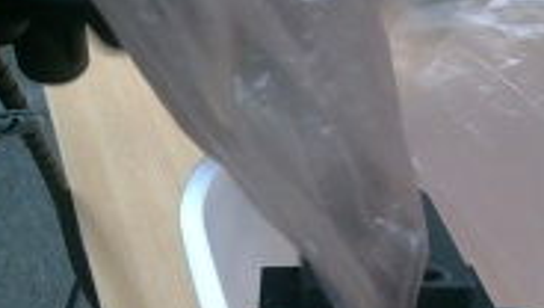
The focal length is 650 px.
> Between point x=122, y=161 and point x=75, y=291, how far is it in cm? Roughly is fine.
78 cm
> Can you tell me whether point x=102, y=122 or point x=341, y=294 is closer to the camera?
point x=341, y=294
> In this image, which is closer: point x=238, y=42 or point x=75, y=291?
point x=238, y=42
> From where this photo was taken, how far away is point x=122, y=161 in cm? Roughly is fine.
40 cm
